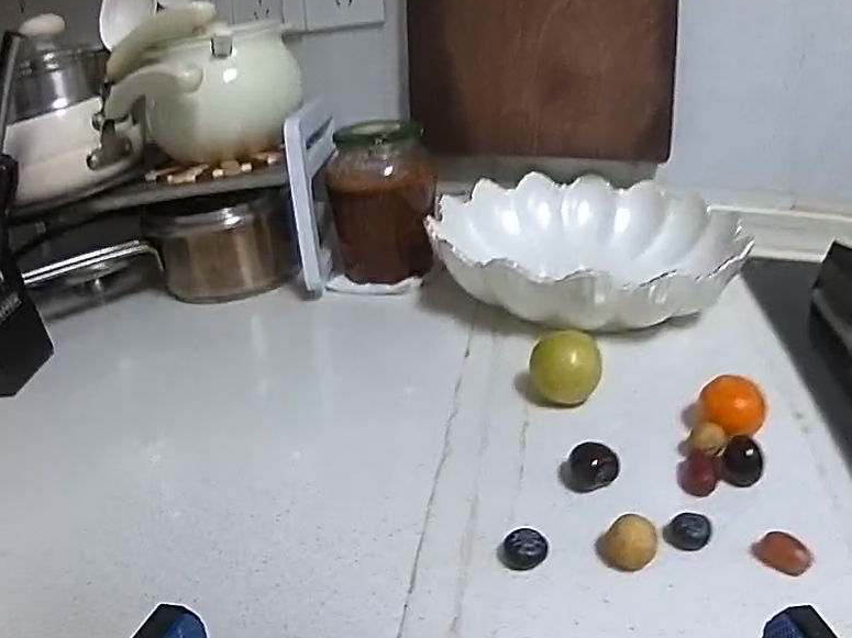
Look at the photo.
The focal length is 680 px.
Query: In a horizontally flipped copy of this photo, which side would the blueberry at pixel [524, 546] be on compared with the jar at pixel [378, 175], right or left?
A) left B) right
Result: A) left
Query: Rejecting the object shown higher in the frame, which of the jar or the blueberry would be chosen?
A) the blueberry B) the jar
Result: A) the blueberry
Query: From this camera angle, which side of the jar should you avoid searching to find the blueberry: right or left?
A) left B) right
Result: A) left
Query: With y pointing up, when moving the mouse from the jar to the blueberry, is the vertical offset positive or negative?
A) positive B) negative
Result: B) negative
